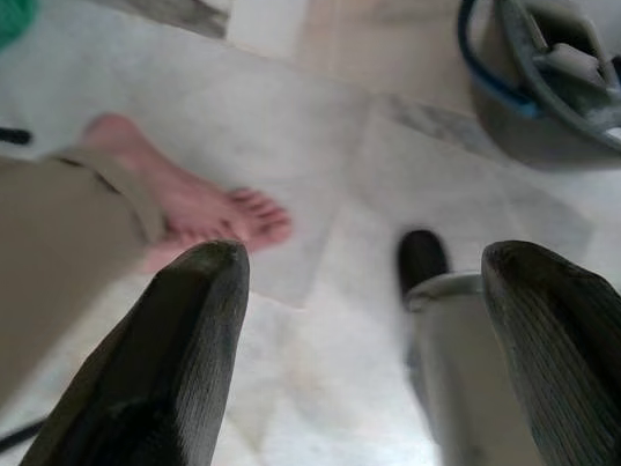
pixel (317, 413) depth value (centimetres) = 64.8
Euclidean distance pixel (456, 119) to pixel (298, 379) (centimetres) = 41.1
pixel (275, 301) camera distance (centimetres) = 65.6
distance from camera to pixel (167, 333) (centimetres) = 6.5
